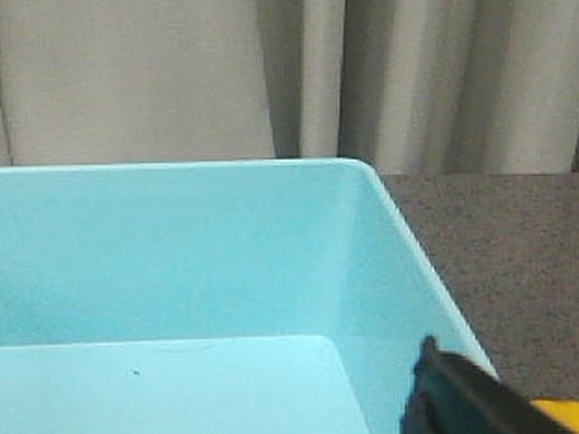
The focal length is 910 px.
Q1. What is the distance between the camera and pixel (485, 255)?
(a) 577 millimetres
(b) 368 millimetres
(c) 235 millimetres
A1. a

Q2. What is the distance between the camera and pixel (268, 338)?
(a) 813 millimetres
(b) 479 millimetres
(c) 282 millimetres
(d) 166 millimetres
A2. b

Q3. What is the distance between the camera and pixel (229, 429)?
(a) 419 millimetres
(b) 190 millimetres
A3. a

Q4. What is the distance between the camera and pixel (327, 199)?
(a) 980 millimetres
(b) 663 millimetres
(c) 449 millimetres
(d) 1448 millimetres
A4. c

